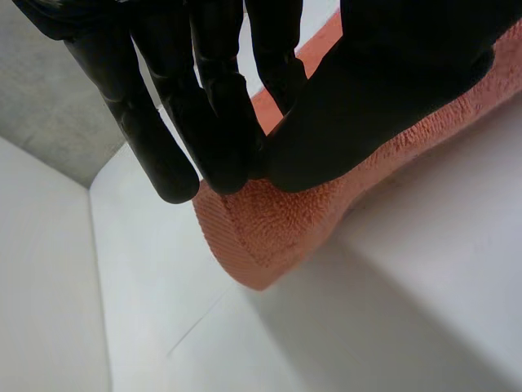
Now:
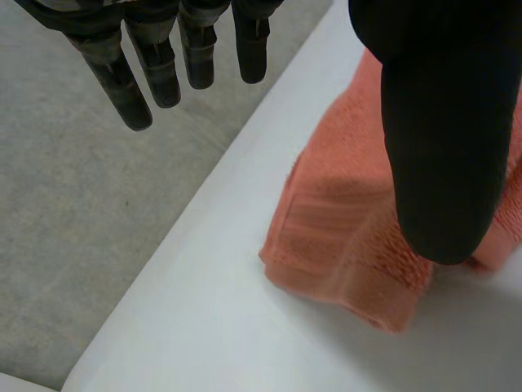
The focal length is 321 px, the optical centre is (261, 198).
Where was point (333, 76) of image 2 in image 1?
out of view
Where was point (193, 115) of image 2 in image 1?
out of view
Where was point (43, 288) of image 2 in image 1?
[76, 95]
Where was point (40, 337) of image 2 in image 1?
[71, 140]
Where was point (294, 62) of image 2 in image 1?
out of view
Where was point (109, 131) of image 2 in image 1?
out of view
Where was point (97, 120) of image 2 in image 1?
out of view
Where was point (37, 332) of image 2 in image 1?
[68, 134]
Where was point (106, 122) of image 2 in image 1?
out of view
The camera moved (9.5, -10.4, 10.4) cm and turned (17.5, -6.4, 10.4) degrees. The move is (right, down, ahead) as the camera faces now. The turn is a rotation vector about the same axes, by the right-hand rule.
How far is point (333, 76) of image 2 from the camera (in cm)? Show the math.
In image 1: out of view, so can't triangulate
Estimated depth: about 46.3 cm
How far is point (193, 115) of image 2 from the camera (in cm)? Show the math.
In image 1: out of view, so can't triangulate
Estimated depth: about 66.5 cm
